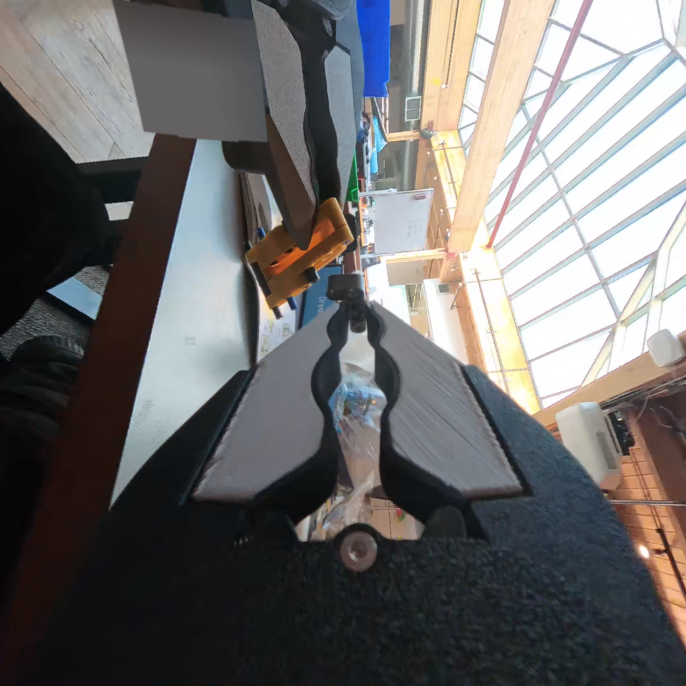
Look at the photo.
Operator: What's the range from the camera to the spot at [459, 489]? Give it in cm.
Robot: 6.4 cm
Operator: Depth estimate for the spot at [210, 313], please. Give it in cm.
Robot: 23.4 cm
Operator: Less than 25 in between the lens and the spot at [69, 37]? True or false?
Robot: false
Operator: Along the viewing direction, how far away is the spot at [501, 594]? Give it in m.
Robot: 0.046 m
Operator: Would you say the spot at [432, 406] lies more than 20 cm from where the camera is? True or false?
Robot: false
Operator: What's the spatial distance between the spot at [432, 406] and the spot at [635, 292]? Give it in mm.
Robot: 6062 mm
